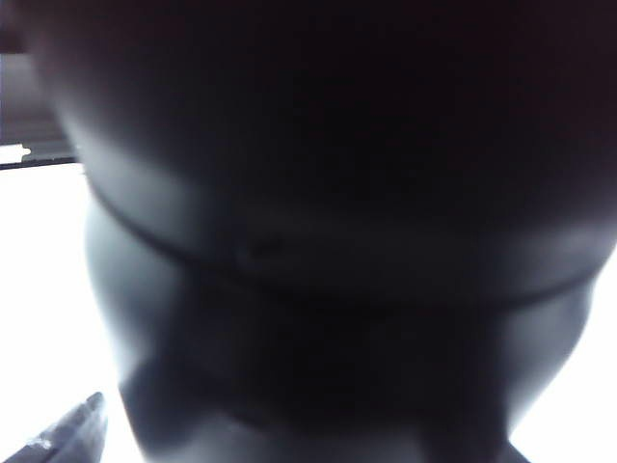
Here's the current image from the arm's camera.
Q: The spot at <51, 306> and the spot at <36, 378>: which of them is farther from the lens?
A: The spot at <51, 306>
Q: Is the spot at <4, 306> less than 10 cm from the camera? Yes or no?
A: No
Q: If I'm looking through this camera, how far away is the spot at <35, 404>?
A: 19.2 cm
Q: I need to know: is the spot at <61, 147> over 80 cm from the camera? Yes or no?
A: No
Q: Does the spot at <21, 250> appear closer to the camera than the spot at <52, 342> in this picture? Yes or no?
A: No
